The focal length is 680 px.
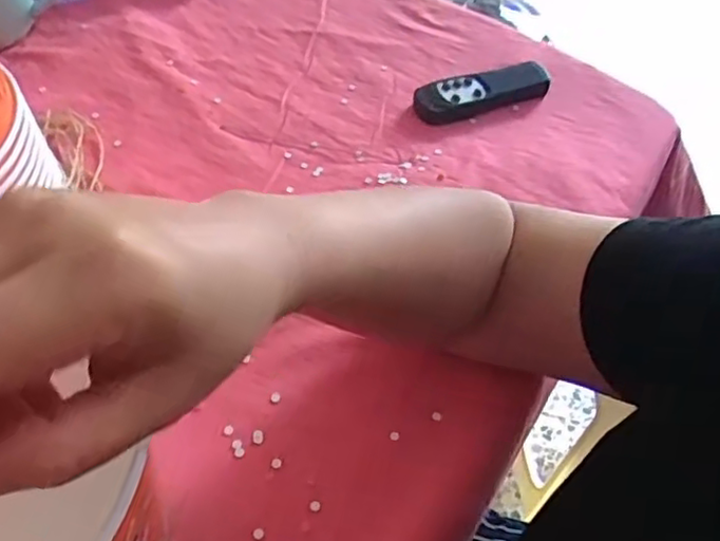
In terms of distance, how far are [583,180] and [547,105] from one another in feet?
0.297

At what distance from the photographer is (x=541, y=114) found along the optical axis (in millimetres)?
561

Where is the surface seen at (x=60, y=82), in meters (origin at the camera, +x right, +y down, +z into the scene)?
(-0.244, -0.153, 0.555)

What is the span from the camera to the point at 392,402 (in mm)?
391

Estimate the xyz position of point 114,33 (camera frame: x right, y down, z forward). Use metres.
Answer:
(-0.213, -0.205, 0.590)

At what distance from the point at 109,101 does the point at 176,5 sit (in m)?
0.146

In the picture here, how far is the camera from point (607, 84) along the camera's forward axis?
1.949 feet

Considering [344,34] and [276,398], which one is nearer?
[276,398]

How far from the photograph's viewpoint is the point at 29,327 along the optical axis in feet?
0.483

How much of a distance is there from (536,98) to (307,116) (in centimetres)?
19.2

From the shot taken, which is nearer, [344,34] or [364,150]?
[364,150]

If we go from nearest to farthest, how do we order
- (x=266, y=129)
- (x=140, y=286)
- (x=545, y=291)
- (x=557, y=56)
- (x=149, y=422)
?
(x=140, y=286) → (x=149, y=422) → (x=545, y=291) → (x=266, y=129) → (x=557, y=56)

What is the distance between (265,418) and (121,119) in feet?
0.927

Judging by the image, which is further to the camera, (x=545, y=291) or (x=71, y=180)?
(x=71, y=180)

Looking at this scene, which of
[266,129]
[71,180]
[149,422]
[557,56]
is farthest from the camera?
[557,56]

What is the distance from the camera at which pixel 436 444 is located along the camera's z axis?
1.236ft

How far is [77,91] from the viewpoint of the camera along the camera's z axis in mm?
551

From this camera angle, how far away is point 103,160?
1.651 feet

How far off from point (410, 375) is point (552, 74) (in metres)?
0.324

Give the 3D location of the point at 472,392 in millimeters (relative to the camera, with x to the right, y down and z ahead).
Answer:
(64, 70, 393)

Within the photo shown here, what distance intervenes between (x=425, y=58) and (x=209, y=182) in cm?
23.2

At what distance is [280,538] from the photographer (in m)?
0.346

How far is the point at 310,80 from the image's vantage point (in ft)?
1.896
